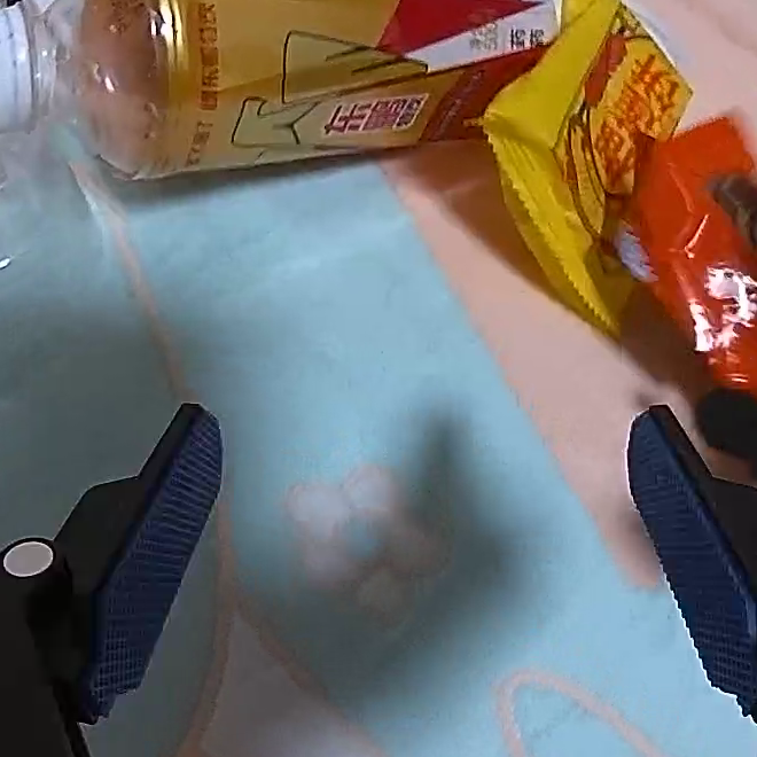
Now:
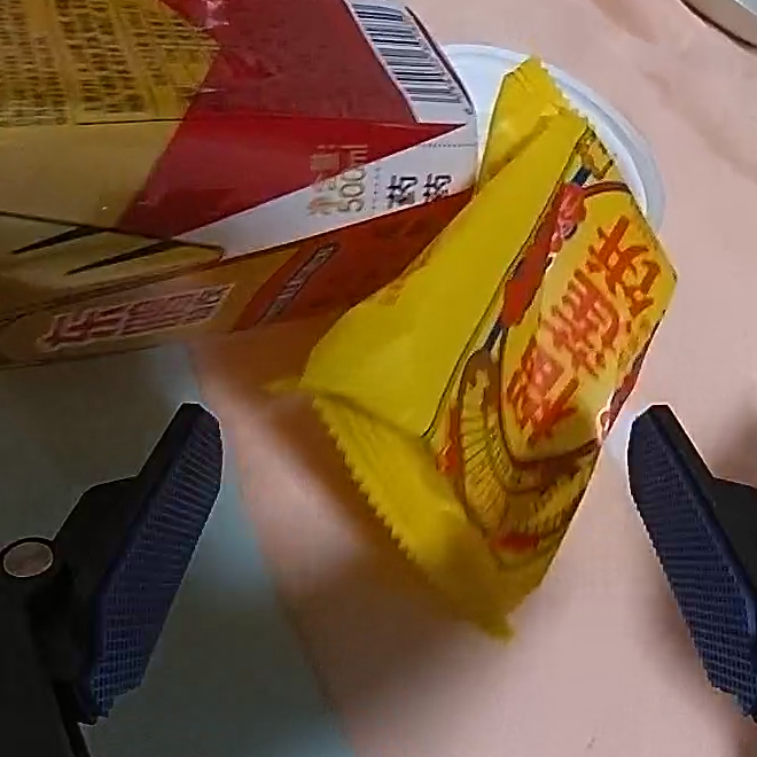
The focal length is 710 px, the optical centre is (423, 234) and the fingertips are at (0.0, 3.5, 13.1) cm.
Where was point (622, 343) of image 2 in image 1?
[658, 127]
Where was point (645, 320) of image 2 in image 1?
[671, 115]
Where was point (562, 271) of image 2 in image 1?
[617, 83]
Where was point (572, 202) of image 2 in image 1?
[618, 44]
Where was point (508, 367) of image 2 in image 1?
[593, 129]
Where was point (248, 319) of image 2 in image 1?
[430, 129]
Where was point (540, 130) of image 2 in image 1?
[591, 5]
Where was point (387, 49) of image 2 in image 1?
out of view
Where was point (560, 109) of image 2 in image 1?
out of view
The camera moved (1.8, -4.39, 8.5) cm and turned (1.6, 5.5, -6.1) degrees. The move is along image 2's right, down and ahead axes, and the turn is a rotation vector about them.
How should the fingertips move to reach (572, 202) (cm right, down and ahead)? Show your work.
Match in image 1: (618, 44)
Lens distortion: too large to triangulate
Depth ≈ 14.0 cm
Right of the camera = (x − centre x) × depth ÷ focal length = (572 − 423) × 14.0 ÷ 710 = 2.9 cm
Down from the camera = (y − centre y) × depth ÷ focal length = (202 − 234) × 14.0 ÷ 710 = -0.6 cm
From the fingertips = (right, down, depth) − fingertips = (2.9, -0.6, 14.0) − (0.0, 3.5, 13.1) = (2.9, -4.1, 0.9) cm
Is that point where the fingertips would close? no
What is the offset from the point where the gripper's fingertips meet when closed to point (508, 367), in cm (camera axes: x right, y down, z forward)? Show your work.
Match in image 1: (593, 129)
Lens distortion: small
Corrected for the turn = (593, 129) rotated by (-1.6, -5.5, 6.1) degrees = (531, 166)
Parallax in y = 166 − 367 = -201 px
Pixels from centre = 166 − 234 = -68 px
Depth = (focal length × move down − pixels from centre × move ahead) ÷ parallax = (710 × (-4.39) − (-68) × 8.5) ÷ (-201) = (-3116.9 − (-578)) ÷ (-201) = -2538.9 ÷ (-201) = 12.6 cm
Right of the camera = (x − centre x) × depth ÷ focal length = (508 − 423) × 12.6 ÷ 710 = 1.5 cm
Down from the camera = (y − centre y) × depth ÷ focal length = (367 − 234) × 12.6 ÷ 710 = 2.4 cm
From the fingertips = (right, down, depth) − fingertips = (1.5, 2.4, 12.6) − (0.0, 3.5, 13.1) = (1.5, -1.1, -0.5) cm
Is that point where the fingertips would close? maybe
